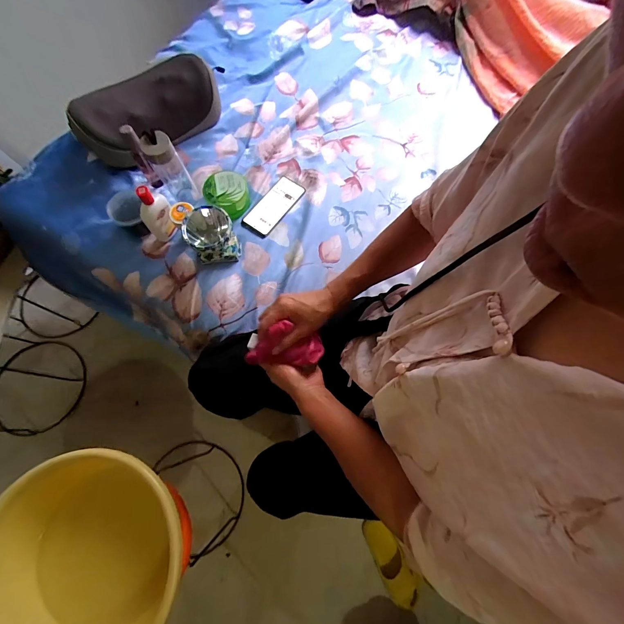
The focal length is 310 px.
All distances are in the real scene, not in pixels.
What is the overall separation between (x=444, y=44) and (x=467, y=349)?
109.2 centimetres

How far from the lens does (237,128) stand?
2.622 feet

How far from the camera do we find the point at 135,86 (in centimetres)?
69.6

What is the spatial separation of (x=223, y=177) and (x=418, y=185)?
0.471 m

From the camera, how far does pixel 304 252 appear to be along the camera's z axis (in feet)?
2.248

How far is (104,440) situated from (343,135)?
1226 mm

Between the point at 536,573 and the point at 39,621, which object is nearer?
the point at 536,573

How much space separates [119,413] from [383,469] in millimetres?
1049

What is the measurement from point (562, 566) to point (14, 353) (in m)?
1.519

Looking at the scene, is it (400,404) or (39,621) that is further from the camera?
(39,621)

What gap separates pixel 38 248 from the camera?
72.3 centimetres

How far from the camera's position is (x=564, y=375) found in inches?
6.91

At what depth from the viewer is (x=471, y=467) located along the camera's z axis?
21.8cm

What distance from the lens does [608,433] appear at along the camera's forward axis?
0.509 feet

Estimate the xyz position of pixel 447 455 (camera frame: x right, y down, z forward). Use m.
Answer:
(0.106, 0.113, 0.240)

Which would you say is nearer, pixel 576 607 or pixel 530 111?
pixel 576 607

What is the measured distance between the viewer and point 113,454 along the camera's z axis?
1.930 feet

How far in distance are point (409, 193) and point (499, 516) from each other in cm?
70.1

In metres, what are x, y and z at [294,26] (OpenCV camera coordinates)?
(-0.053, -0.858, 0.918)

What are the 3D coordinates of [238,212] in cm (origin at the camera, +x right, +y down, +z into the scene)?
(-17.3, -23.4, 71.5)

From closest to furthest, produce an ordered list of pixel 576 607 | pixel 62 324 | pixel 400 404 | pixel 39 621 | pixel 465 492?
pixel 576 607 < pixel 465 492 < pixel 400 404 < pixel 39 621 < pixel 62 324

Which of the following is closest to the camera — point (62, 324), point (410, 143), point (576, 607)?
point (576, 607)

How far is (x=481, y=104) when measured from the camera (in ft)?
2.786
